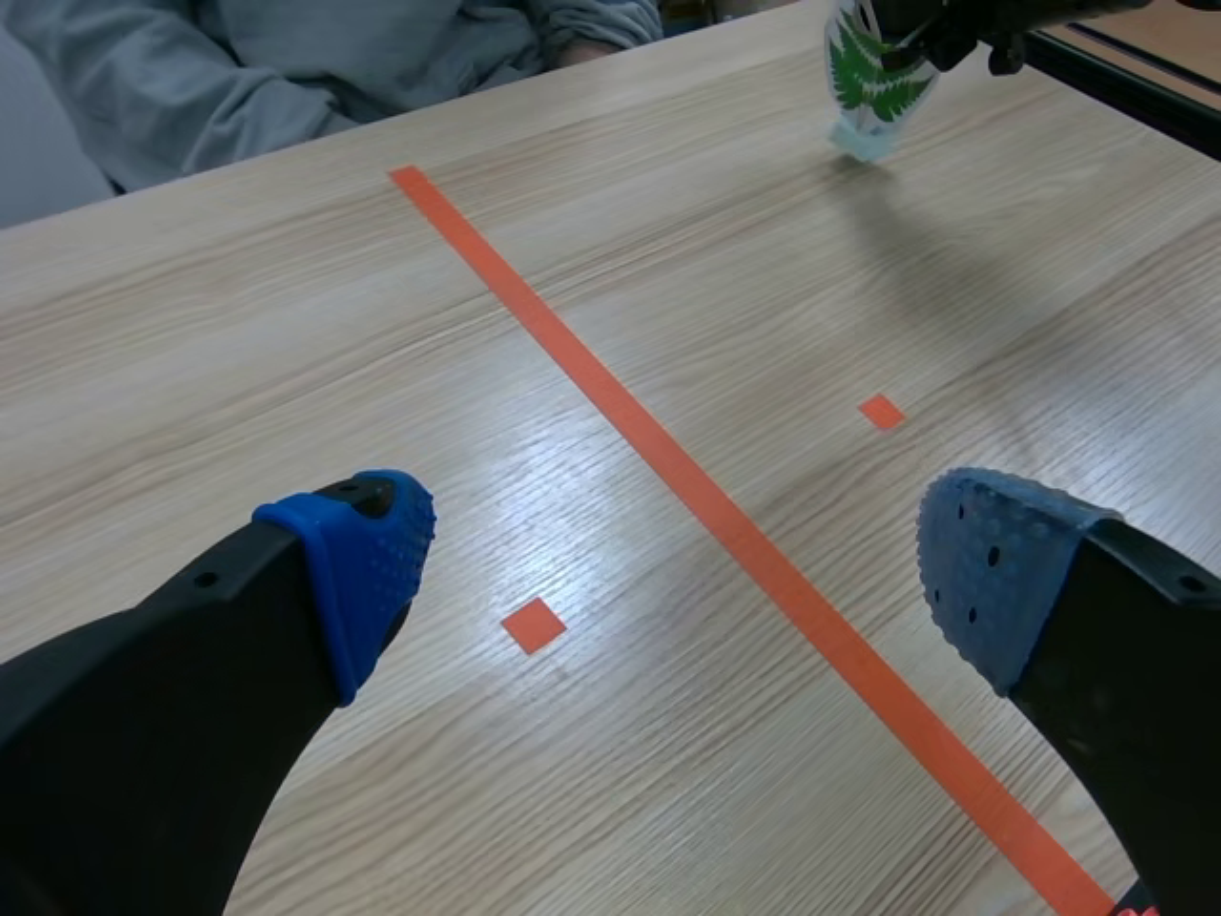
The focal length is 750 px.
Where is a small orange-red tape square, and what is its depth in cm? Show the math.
Location: (537, 623)
Edges: (513, 640), (552, 611)
Apparent span = √((552 - 513)² + (640 - 611)²) = 49 px
Real span ≈ 2.0 cm
Distance from the camera = focal length × real span / apparent span = 750 × 2.0 / 49 = 30.6 cm
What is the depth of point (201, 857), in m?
0.075
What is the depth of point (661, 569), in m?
0.331
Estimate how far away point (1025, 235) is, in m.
0.479
